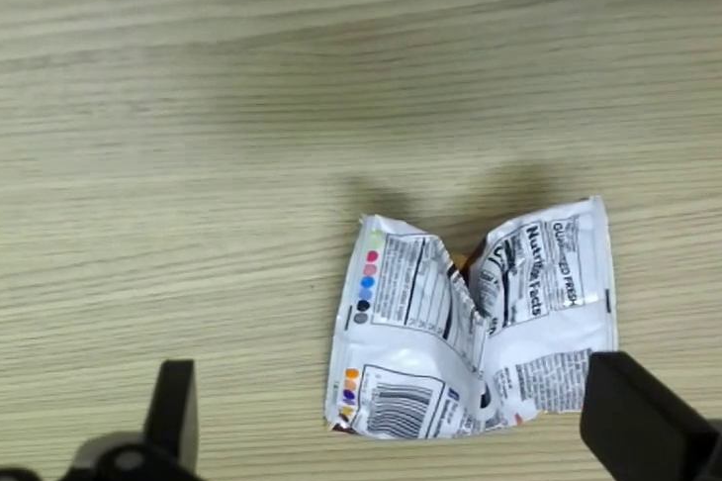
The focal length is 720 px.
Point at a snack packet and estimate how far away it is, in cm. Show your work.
Position in the image: (466, 339)
Edge pixels: (334, 332), (614, 309)
Size in pixels = √((614 - 334)² + (332 - 309)²) = 281 px
True size ≈ 11.2 cm
Distance from the camera = focal length · true size / size in pixels = 720 · 11.2 / 281 = 28.7 cm
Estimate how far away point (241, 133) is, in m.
0.292
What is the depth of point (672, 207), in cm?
30.1
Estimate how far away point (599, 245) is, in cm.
27.1
